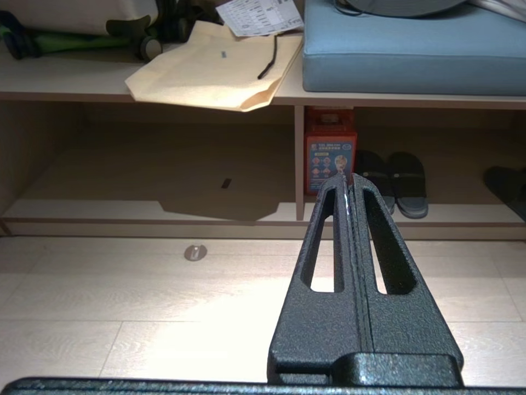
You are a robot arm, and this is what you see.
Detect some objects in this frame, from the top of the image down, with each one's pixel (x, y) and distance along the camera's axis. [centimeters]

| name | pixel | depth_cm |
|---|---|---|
| beige paper envelope | [216, 68] | 80.6 |
| red box | [331, 136] | 91.6 |
| dark slipper | [369, 164] | 108.0 |
| dark slipper | [407, 178] | 104.5 |

